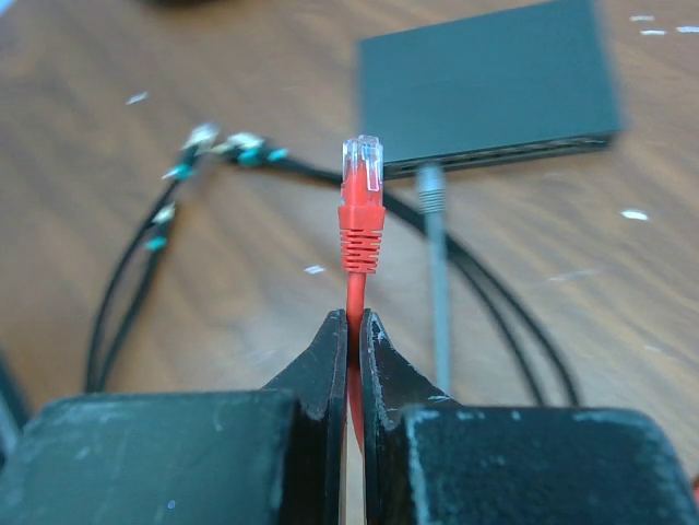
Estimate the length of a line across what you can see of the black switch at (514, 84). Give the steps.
Real span ≈ 15.7 cm
Edges: (358, 107), (611, 70)
Span in pixels = √((611 - 358)² + (107 - 70)²) = 256 px
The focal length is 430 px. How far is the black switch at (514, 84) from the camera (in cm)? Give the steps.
Depth = focal length × real span / span in pixels = 430 × 15.7 / 256 = 26.4 cm
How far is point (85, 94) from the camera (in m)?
0.386
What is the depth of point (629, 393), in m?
0.236
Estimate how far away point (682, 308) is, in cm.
24.0
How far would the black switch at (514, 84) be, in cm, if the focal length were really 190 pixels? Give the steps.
Depth = focal length × real span / span in pixels = 190 × 15.7 / 256 = 11.7 cm
